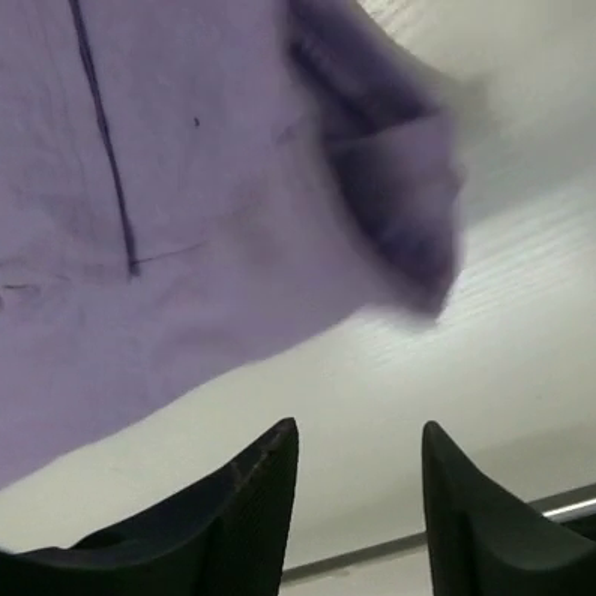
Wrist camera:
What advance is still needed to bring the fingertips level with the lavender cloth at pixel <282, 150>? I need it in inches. 5.0 inches
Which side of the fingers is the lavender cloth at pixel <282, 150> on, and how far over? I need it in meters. left 0.033 meters
